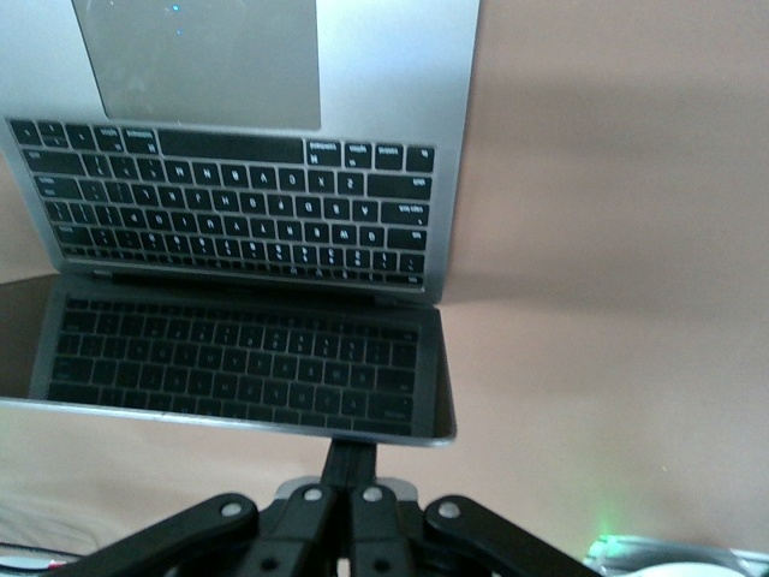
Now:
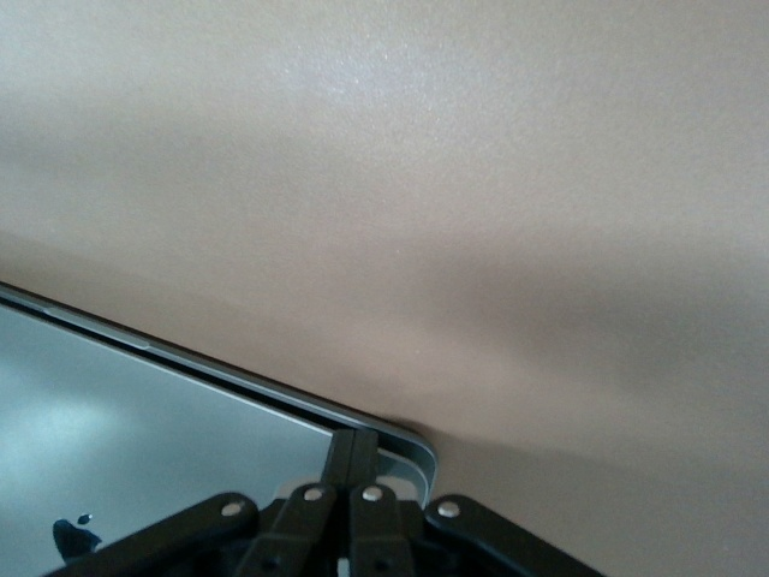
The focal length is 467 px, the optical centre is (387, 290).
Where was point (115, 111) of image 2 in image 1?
out of view
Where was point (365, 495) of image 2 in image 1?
on the gripper
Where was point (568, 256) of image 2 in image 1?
out of view
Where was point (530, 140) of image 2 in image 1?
out of view
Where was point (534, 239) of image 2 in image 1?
out of view
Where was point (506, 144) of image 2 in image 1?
out of view
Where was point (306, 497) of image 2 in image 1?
on the gripper
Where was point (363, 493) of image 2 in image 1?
on the gripper
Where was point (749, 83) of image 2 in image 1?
out of view
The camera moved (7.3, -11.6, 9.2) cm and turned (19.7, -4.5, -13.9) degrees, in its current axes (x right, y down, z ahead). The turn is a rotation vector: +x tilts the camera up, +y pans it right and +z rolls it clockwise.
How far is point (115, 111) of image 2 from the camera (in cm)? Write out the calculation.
Match in image 1: out of view, so can't triangulate
Depth: about 17.9 cm
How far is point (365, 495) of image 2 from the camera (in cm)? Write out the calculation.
Match in image 1: it moves with the camera, so can't triangulate
Depth: about 11.5 cm
